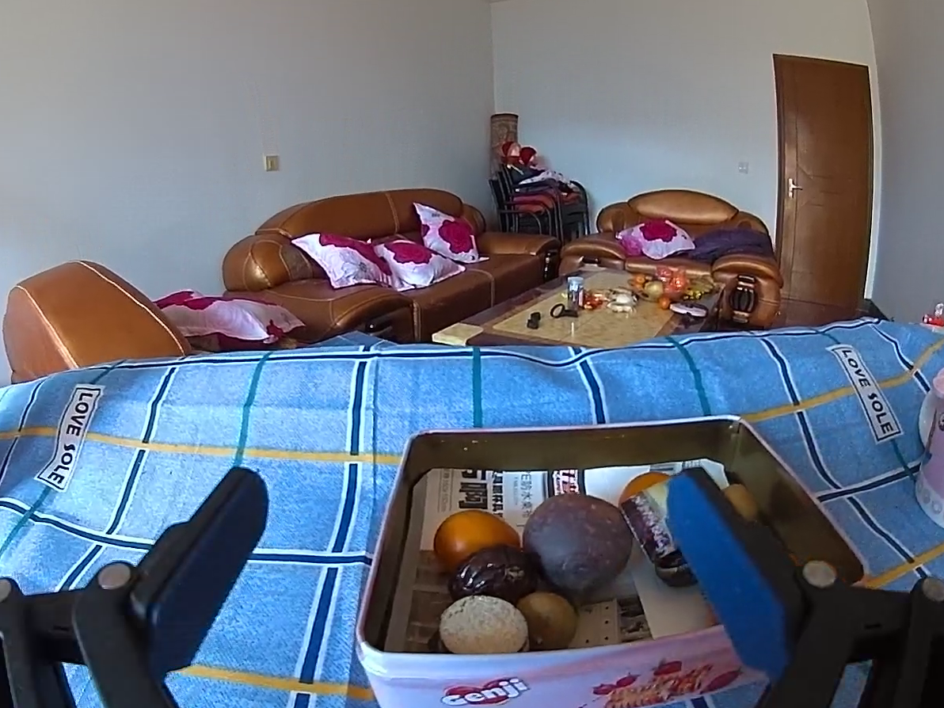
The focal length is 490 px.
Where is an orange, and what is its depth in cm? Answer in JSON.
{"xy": [473, 536], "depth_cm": 20.9}
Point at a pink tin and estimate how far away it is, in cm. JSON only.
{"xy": [559, 687], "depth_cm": 12.9}
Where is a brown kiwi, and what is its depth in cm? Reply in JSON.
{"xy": [545, 618], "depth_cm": 16.8}
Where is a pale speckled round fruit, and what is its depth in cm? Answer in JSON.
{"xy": [484, 626], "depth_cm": 15.6}
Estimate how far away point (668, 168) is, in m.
3.74
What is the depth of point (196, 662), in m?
0.15
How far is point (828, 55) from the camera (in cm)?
272.1
